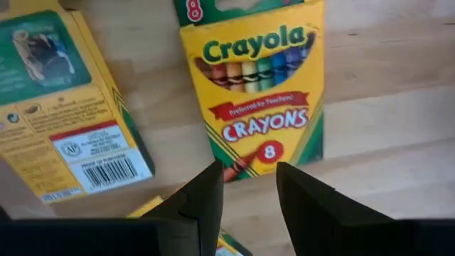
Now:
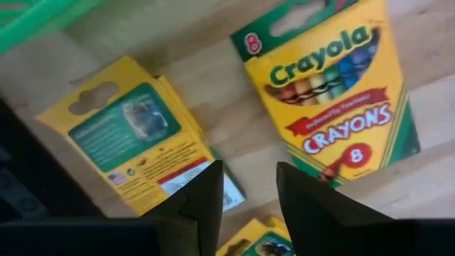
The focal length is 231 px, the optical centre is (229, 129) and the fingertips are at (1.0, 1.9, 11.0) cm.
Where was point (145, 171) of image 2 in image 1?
[34, 121]
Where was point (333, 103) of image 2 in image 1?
[259, 95]
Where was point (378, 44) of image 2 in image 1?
[310, 50]
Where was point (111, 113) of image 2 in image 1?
out of view
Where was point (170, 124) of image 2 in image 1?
[77, 72]
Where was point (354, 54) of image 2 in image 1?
[288, 52]
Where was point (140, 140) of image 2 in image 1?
[33, 81]
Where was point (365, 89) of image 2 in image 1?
[291, 90]
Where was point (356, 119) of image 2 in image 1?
[277, 116]
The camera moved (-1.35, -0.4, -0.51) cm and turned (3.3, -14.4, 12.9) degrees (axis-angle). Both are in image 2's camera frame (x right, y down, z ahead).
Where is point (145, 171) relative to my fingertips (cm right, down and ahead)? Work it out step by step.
Same point in image 1: (34, 121)
Lens distortion: small
With the camera's turn undone = (34, 121) rotated by (-3.3, 14.4, -12.9) degrees = (120, 166)
Disparity in x = 120 − 145 = -25 px
Pixels from centre = 120 − 229 = -109 px
Depth = (focal length × move right − pixels from centre × move ahead) ÷ disparity = (231 × (-1.35) − (-109) × (-0.51)) ÷ (-25) = (-311.85 − 55.59) ÷ (-25) = -367.44 ÷ (-25) = 14.7 cm
Right of the camera = (x − centre x) × depth ÷ focal length = (145 − 229) × 14.7 ÷ 231 = -5.3 cm
Down from the camera = (y − centre y) × depth ÷ focal length = (171 − 129) × 14.7 ÷ 231 = 2.7 cm
From the fingertips = (right, down, depth) − fingertips = (-5.3, 2.7, 14.7) − (1.0, 1.9, 11.0) = (-6.3, 0.8, 3.7) cm
Between the fingers? no
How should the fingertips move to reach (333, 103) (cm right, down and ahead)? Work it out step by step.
Same point in image 1: (259, 95)
Lens distortion: small
With the camera's turn undone = (259, 95) rotated by (-3.3, 14.4, -12.9) degrees = (313, 94)
Disparity in x = 313 − 333 = -20 px
Pixels from centre = 313 − 229 = 84 px
Depth = (focal length × move right − pixels from centre × move ahead) ÷ disparity = (231 × (-1.35) − 84 × (-0.51)) ÷ (-20) = (-311.85 − (-42.84)) ÷ (-20) = -269.01 ÷ (-20) = 13.5 cm
Right of the camera = (x − centre x) × depth ÷ focal length = (333 − 229) × 13.5 ÷ 231 = 6.1 cm
Down from the camera = (y − centre y) × depth ÷ focal length = (103 − 129) × 13.5 ÷ 231 = -1.5 cm
From the fingertips = (right, down, depth) − fingertips = (6.1, -1.5, 13.5) − (1.0, 1.9, 11.0) = (5.1, -3.4, 2.5) cm
Between the fingers? no
